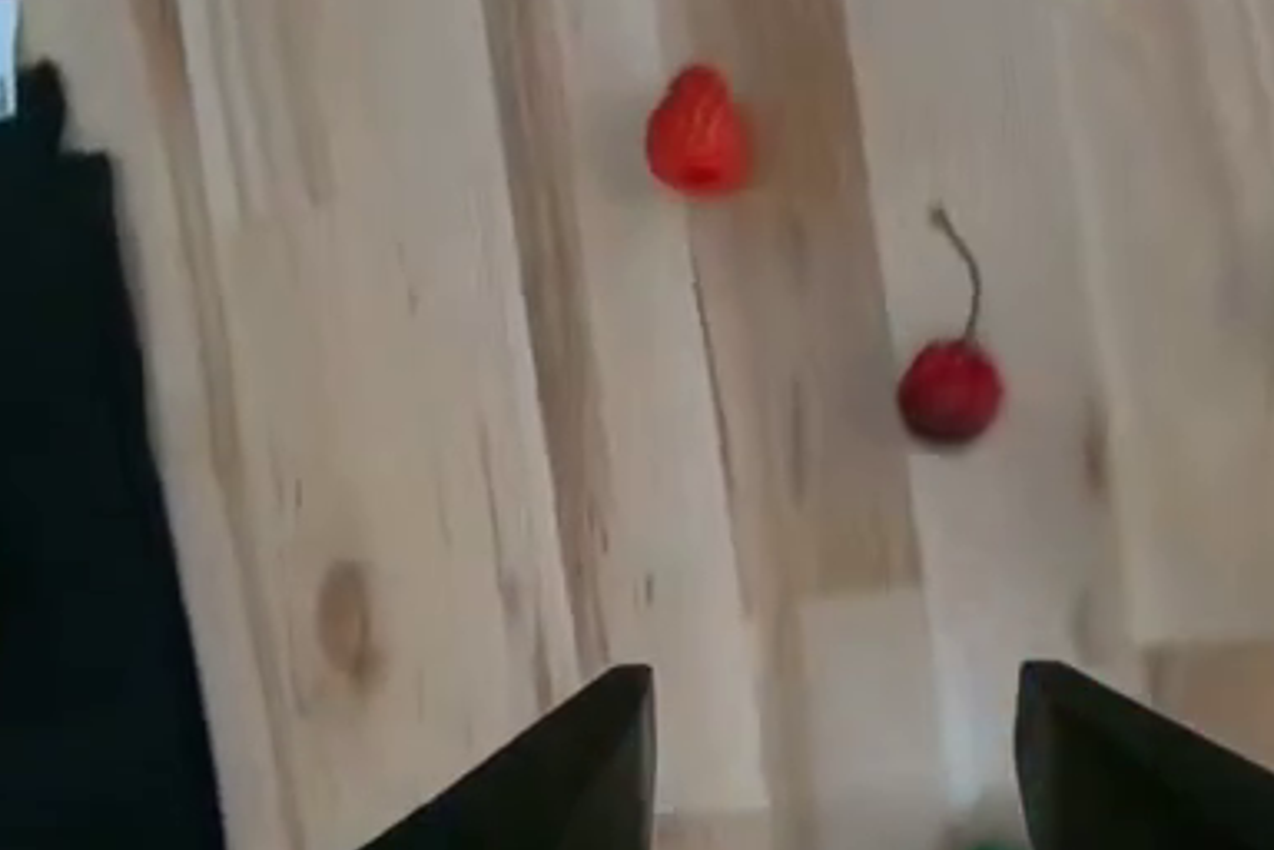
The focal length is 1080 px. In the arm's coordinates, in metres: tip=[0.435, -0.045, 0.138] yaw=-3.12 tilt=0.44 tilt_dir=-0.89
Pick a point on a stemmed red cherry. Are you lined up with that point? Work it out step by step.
Stemmed red cherry: at (953, 390)
Going straight down, the gripper lands at: (966, 599)
Gap right in the image ≈ -0.002 m
Gap up in the image ≈ 0.046 m
Image right, in the arm's axes = (cos(yaw), sin(yaw)) = (cos(-3.12), sin(-3.12)) = (-1.000, -0.022)
Image up, in the arm's axes = (-sin(yaw), cos(yaw)) = (0.022, -1.000)
Move = gap right × image right + gap up × image up = -0.002 × (-1.000, -0.022) + 0.046 × (0.022, -1.000) = (0.003, -0.046) m
Target = tip + move = (0.435, -0.045) + (0.003, -0.046) = (0.438, -0.091) m
Length of the move = √(0.003² + (-0.046)²) = 0.046 m
Lined up (within 0.02 m)? 0.046 ≥ 0.02, so no
